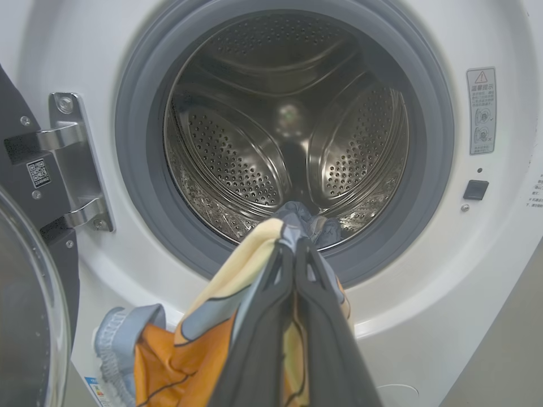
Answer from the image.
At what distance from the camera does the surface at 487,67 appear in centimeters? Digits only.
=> 22.2
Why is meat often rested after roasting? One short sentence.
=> Resting helps the meat keep its juices when it is cut.
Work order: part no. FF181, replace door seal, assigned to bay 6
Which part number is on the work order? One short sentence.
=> The part number is FF181.
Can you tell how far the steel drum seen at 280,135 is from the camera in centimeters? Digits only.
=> 58.9
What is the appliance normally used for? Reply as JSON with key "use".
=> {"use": "washing clothes"}
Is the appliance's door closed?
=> No, it's open.
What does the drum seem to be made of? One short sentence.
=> The drum seems to be made of shiny metal.
